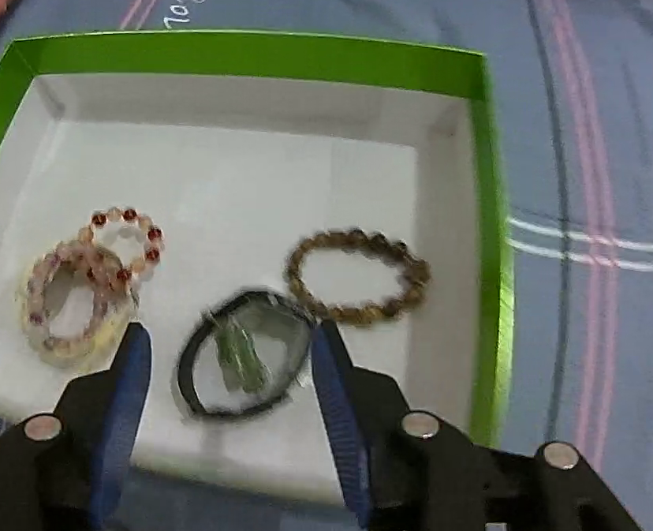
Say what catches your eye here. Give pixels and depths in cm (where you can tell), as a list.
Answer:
- red-and-clear bead bracelet [128,243]
- blue striped bedsheet [637,172]: 28.2 cm

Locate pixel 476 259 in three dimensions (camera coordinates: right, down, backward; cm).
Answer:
(7.0, -0.1, -21.9)

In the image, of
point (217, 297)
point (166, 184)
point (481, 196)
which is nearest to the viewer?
point (481, 196)

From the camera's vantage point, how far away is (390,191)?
27.0 centimetres

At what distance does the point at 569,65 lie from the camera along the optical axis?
0.313 meters

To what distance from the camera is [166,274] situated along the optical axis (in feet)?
0.823

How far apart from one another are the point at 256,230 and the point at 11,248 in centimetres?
15.5

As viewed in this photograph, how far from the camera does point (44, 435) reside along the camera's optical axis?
69mm

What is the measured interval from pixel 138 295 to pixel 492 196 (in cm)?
18.5

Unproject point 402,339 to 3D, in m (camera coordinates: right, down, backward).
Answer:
(0.039, 0.038, -0.242)

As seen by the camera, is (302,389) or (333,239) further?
(333,239)

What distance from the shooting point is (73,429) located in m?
0.076

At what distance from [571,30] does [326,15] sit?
204 millimetres

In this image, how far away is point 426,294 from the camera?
24.9 cm

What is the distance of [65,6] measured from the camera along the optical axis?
32.9cm

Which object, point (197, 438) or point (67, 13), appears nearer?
point (197, 438)

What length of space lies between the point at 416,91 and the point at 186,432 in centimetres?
21.2

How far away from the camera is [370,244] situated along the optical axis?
0.831 ft
